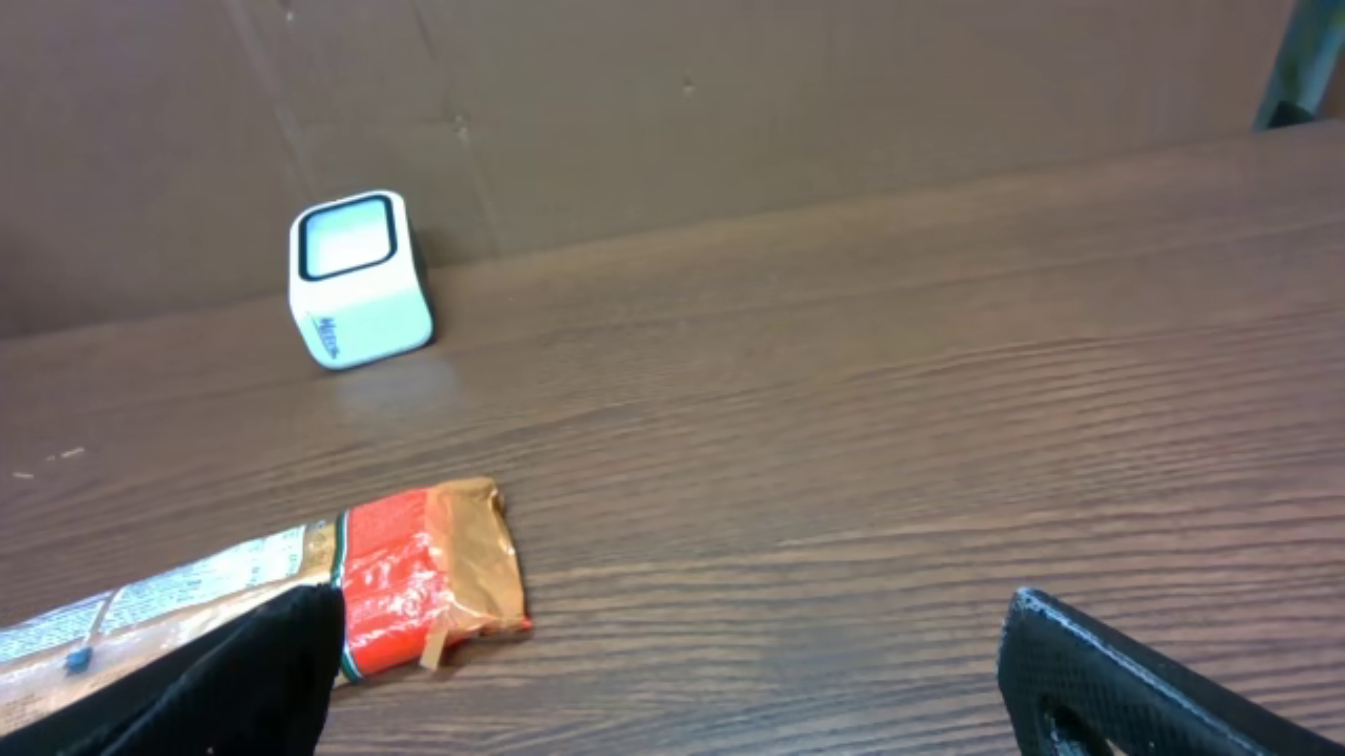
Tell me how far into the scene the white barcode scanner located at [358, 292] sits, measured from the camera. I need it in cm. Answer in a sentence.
The white barcode scanner located at [358, 292] has a depth from the camera of 48 cm.

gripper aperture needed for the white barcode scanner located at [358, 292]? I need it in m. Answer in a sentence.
The estimated width of the white barcode scanner located at [358, 292] is 0.09 m.

